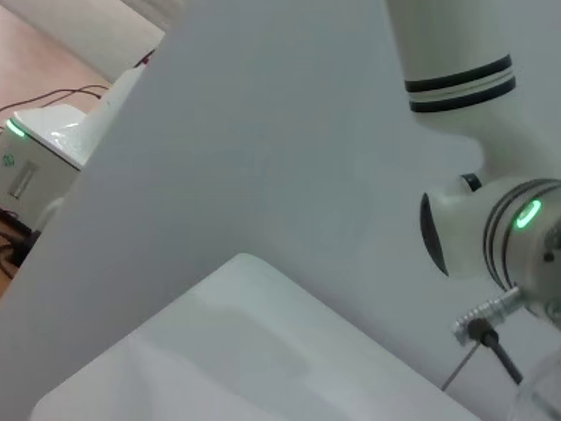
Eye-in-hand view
Prompt: From the camera, how far is the surface at (493,64)? Reply in plain English.
Response: The camera is separated from the surface at (493,64) by 0.449 metres.

Prompt: Quick sanity check: the surface at (453,76) more than 0.6 metres out from the camera? Reply YES or NO.
Response: NO

Prompt: What is the depth value of the surface at (154,100)? Reply in plain English.
Response: The camera's distance to the surface at (154,100) comes out to 0.782 metres.

Prompt: I want to know how far the surface at (307,309) is from the camera. Reply in plain English.
Response: Seen from the camera, the surface at (307,309) lies at a depth of 0.748 metres.

Prompt: What's the distance to the surface at (384,168) from the camera position? Reply in plain English.
Response: In camera coordinates, the surface at (384,168) has a depth of 0.745 metres.

Prompt: Quick one: depth of the surface at (159,73)? Reply in plain English.
Response: The camera is separated from the surface at (159,73) by 0.775 metres.

Prompt: Say whether the surface at (233,161) is located less than 0.3 metres from the camera that shot this. Reply YES or NO.
Response: NO

